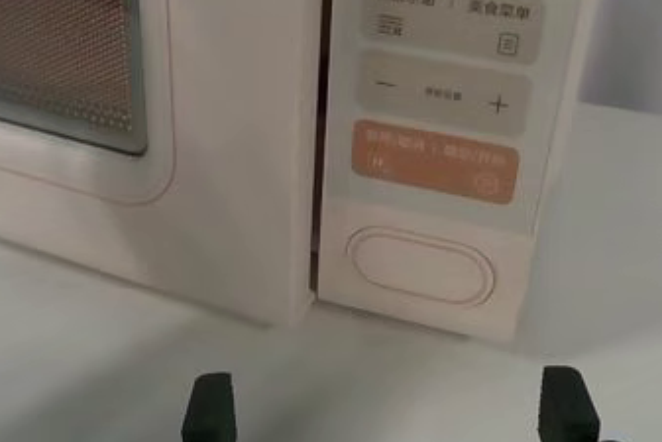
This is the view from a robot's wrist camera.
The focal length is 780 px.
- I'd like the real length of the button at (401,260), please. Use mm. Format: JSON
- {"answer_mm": 57}
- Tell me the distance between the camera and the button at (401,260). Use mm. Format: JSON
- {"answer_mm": 298}
